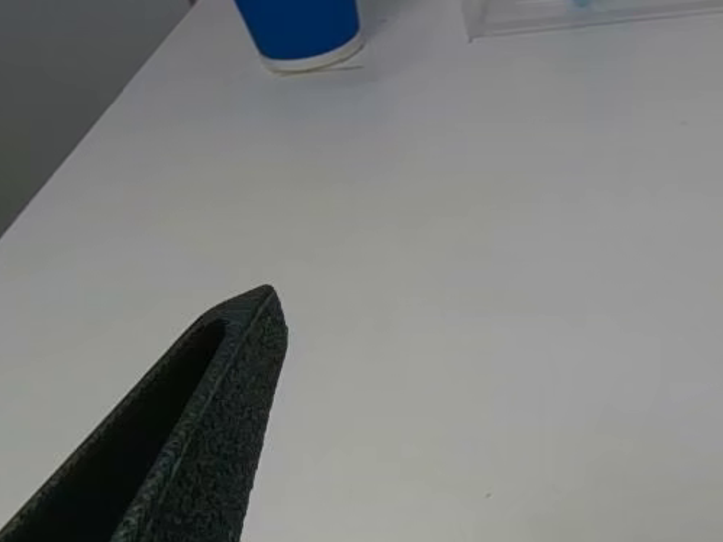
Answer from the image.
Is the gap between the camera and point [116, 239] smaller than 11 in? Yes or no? no
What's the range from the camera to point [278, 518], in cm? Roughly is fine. Looks like 29 cm.
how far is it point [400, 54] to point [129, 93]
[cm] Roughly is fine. About 16 cm, straight-line.
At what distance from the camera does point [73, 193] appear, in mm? Depth: 493 mm.
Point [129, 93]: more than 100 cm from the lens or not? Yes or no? no
